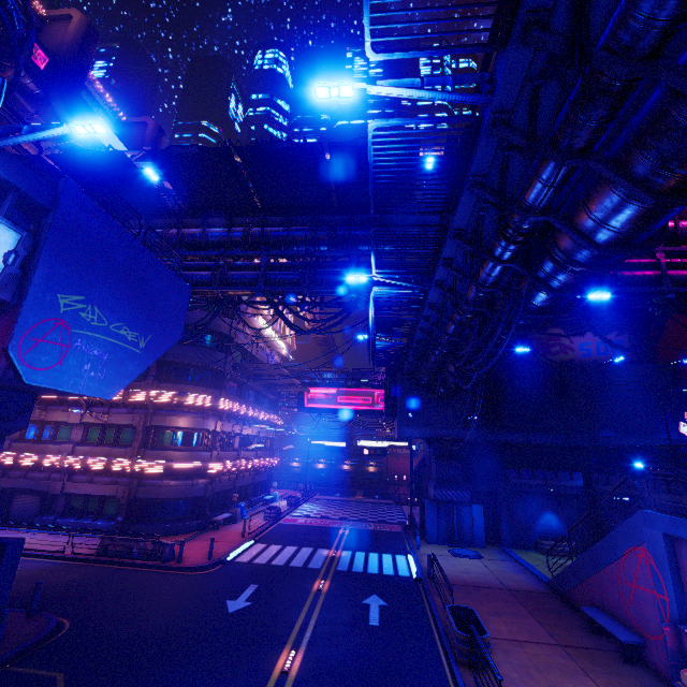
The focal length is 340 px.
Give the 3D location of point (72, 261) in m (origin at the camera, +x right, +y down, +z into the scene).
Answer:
(-8.35, -2.53, 10.59)

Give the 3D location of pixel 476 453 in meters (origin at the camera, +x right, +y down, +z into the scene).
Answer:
(10.64, 8.83, 27.58)

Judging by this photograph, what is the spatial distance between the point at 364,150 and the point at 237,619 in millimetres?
19866

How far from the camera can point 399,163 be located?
7.91 metres

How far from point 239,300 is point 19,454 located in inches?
771

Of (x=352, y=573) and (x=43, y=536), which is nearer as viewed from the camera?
(x=352, y=573)

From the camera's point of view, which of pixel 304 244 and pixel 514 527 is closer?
pixel 304 244

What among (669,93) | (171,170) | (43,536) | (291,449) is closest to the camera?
(669,93)

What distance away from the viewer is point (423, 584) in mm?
16828

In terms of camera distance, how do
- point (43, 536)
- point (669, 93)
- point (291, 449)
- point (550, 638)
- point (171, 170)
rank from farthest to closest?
point (291, 449) > point (43, 536) > point (171, 170) > point (550, 638) > point (669, 93)

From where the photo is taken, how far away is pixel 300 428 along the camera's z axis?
226ft

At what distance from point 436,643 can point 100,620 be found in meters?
11.9

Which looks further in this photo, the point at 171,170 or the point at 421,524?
the point at 421,524

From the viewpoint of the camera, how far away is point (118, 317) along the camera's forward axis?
12.5 m

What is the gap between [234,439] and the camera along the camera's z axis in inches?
1245

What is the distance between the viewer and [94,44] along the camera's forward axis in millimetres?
44875

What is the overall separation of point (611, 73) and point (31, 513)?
35181 mm

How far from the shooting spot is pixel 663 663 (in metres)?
10.3

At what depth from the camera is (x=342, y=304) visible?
19734 mm

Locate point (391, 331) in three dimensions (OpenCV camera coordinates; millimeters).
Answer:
(2640, -682, 18984)

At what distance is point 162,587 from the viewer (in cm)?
1530

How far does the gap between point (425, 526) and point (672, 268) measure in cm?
2159

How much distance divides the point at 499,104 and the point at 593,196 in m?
2.53
